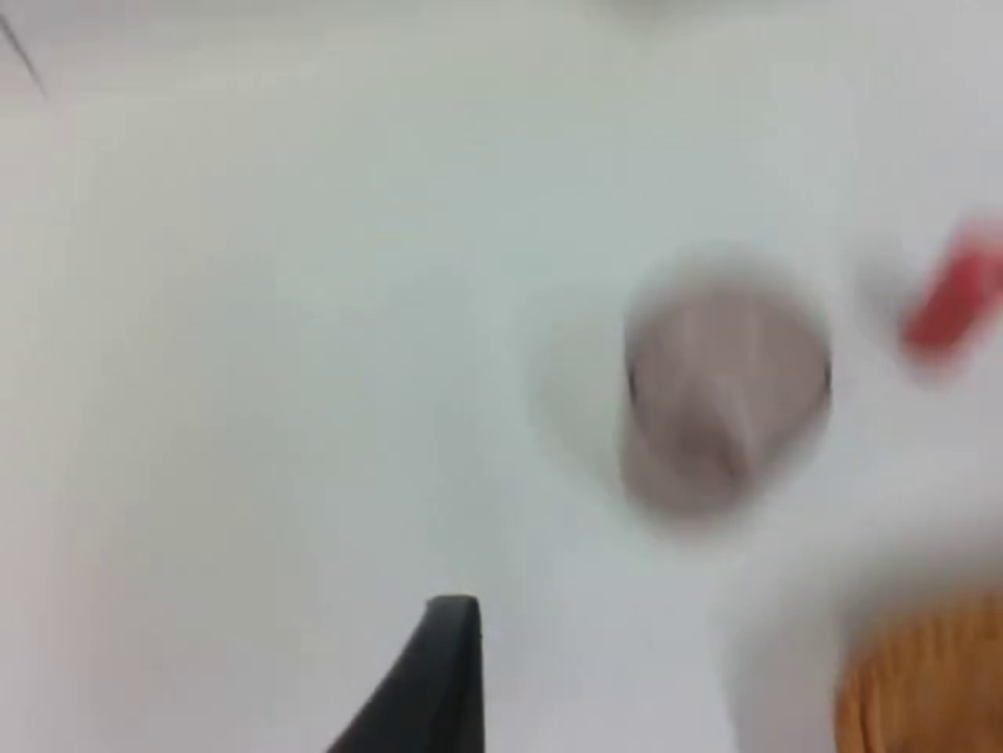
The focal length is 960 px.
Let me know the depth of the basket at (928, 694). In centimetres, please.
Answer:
35.3 centimetres.
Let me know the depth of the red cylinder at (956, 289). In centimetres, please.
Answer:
39.8 centimetres.
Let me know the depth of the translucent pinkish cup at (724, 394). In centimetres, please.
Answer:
35.9 centimetres.
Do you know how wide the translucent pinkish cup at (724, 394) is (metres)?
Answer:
0.068 metres.
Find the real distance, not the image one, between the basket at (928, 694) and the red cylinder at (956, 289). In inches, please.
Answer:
6.4 inches.
